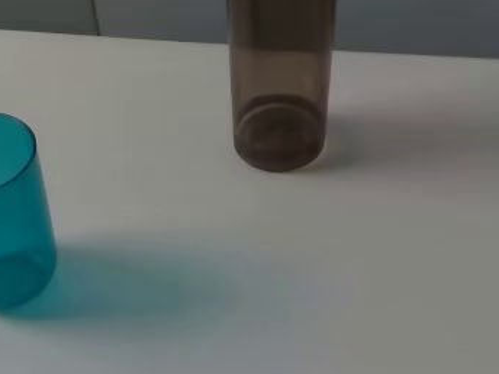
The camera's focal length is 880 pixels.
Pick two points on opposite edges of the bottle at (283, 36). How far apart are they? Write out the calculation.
True size ≈ 6.0 cm
Edge pixels: (229, 36), (332, 36)
Size in the image = 332 - 229 = 103 px
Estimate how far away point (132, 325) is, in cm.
50.7
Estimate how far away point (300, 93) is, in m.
0.543
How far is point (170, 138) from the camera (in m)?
0.611
